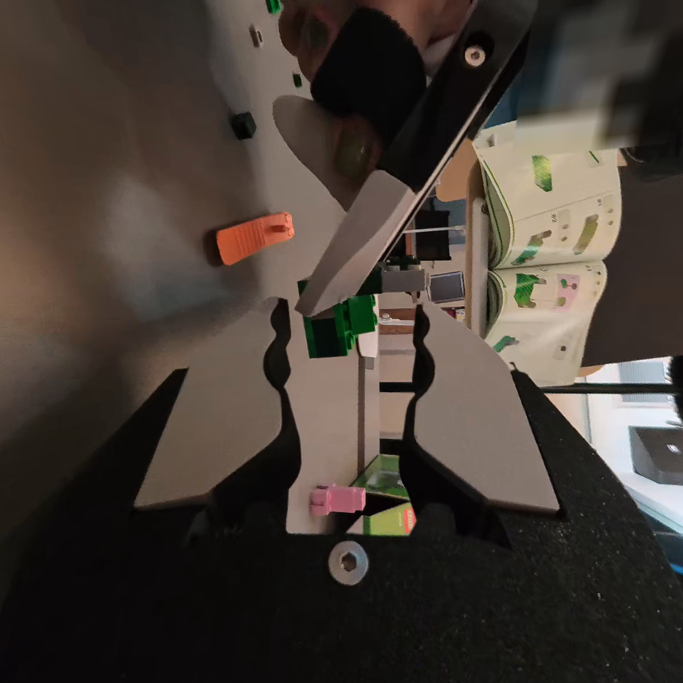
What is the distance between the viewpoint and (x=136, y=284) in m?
0.111

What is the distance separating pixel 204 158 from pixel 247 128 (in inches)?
1.37

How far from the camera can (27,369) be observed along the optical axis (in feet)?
0.269

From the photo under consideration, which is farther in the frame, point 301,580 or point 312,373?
point 312,373

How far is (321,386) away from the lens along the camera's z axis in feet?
0.979

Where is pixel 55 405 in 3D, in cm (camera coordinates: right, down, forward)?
(-7.1, 1.6, 8.8)

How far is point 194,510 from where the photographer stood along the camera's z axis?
0.062 metres

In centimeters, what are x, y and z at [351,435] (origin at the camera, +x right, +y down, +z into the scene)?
(1.2, 10.8, 40.2)

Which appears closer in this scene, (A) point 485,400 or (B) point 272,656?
(B) point 272,656

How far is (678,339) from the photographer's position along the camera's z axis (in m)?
0.510

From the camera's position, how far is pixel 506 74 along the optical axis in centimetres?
10.6

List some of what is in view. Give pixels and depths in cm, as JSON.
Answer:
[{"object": "green assembly", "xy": [337, 327], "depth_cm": 13.5}, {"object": "open instruction booklet", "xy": [551, 257], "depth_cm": 42.6}]

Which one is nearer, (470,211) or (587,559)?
(587,559)

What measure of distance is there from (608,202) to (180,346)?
521 millimetres

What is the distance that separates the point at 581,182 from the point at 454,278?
261.9 centimetres

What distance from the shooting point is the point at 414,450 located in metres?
0.071

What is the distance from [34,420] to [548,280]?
0.501 metres

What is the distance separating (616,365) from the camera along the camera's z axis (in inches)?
134.91
